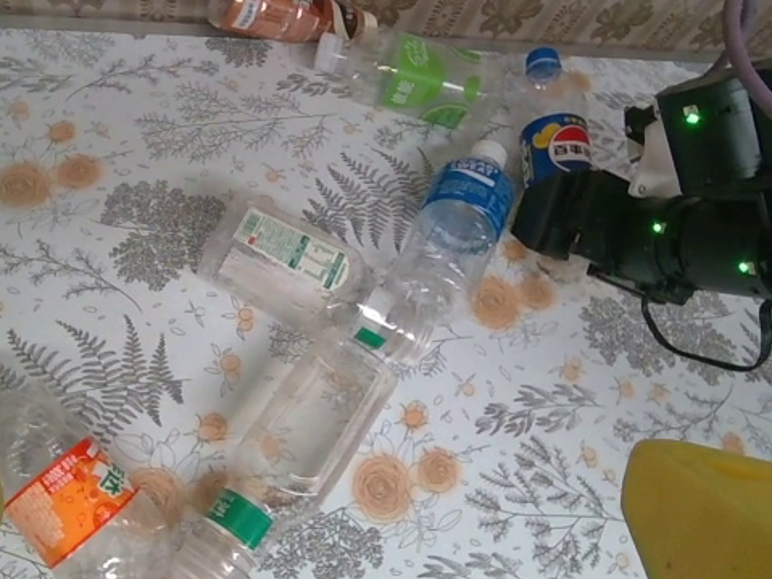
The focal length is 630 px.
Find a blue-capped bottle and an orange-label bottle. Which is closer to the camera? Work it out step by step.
Blue-capped bottle: at (556, 97), depth ≈ 60.8 cm
Orange-label bottle: at (79, 492), depth ≈ 31.8 cm
Comparison: 31.8 < 60.8
Closer to the camera: orange-label bottle
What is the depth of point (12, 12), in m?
0.547
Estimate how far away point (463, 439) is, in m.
0.435
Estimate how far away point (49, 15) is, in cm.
55.6
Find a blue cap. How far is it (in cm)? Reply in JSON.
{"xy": [542, 60], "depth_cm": 58.3}
